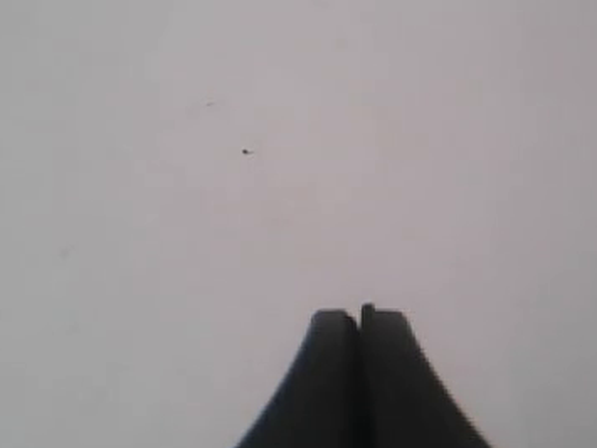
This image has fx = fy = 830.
The nearer to the camera, of pixel [83, 408] and pixel [466, 51], is pixel [83, 408].
The nearer to the camera, of pixel [579, 170] and pixel [343, 344], is pixel [343, 344].
The nearer to the camera, of pixel [93, 255] and pixel [172, 442], is pixel [172, 442].
The estimated depth of pixel [559, 117] from the camera is 11.2 in.
Between pixel [93, 255] and pixel [83, 408], the distance is 2.2 in.
